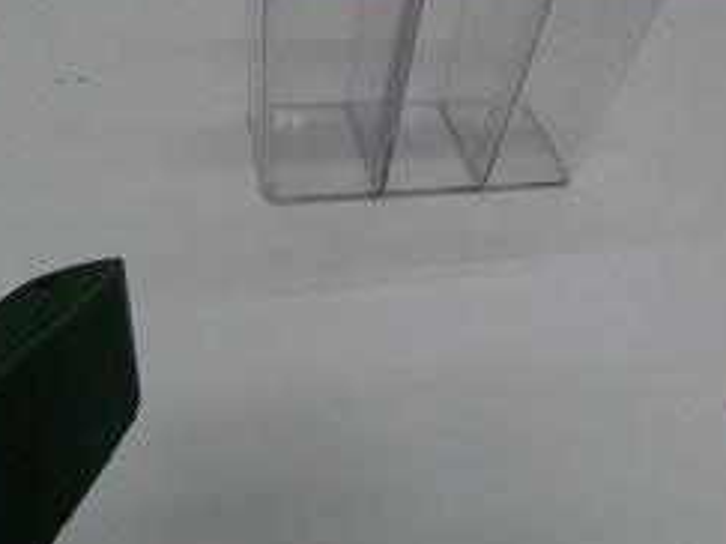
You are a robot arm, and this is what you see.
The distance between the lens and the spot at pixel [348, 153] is 233 millimeters.
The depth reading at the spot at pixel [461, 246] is 232 millimeters.
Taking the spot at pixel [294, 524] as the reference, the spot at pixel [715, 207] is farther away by 101 millimeters.
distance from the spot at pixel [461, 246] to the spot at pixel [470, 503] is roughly 94 millimeters
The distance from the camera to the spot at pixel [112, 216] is 221 millimeters.
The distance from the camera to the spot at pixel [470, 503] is 171 millimeters.
